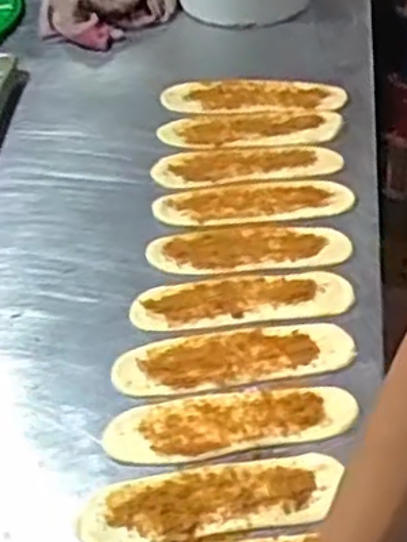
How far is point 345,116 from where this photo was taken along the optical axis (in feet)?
3.320

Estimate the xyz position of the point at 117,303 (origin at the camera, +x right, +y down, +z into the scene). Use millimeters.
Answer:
(-82, 31, 821)

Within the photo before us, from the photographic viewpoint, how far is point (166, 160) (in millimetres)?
963

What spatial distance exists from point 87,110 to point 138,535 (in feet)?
1.864

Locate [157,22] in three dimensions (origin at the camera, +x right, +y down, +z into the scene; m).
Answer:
(-0.062, -0.337, 1.173)

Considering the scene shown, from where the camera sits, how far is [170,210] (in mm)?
902

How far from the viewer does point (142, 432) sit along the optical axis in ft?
2.321

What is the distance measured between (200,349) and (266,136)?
0.326 metres

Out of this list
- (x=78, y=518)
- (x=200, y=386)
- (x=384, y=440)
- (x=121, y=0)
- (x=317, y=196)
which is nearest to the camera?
(x=384, y=440)

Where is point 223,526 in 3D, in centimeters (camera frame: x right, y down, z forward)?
(1.6, 19.6, 64.4)

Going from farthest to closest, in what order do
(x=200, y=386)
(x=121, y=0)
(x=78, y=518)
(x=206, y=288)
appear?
(x=121, y=0), (x=206, y=288), (x=200, y=386), (x=78, y=518)

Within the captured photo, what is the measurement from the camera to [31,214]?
3.032 feet

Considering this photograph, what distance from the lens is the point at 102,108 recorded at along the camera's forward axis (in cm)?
104.2

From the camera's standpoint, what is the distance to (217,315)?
793 mm

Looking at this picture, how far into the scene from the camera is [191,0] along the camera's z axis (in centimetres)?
111.3

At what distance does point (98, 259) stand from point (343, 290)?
0.249m

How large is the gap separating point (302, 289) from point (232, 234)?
0.332ft

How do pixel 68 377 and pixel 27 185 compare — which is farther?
pixel 27 185

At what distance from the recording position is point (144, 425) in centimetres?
71.1

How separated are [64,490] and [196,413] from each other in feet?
0.411

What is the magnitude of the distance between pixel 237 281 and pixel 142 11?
0.508 m

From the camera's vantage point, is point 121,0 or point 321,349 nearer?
point 321,349

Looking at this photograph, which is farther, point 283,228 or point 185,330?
point 283,228
